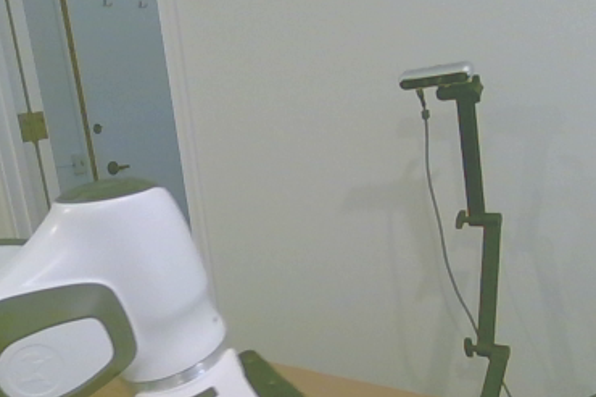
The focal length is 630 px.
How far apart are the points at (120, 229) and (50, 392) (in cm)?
10.8
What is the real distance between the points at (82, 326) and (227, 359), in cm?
11.5
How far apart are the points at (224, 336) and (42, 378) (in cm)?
13.5
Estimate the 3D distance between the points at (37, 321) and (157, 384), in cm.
10.1
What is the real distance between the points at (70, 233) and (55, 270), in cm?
2.5
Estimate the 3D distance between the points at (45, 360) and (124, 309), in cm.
5.7
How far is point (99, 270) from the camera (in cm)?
39.8
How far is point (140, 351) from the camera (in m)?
0.42
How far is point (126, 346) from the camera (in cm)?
40.1
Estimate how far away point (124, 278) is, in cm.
40.4
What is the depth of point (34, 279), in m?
0.39
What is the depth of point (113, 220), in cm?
39.6
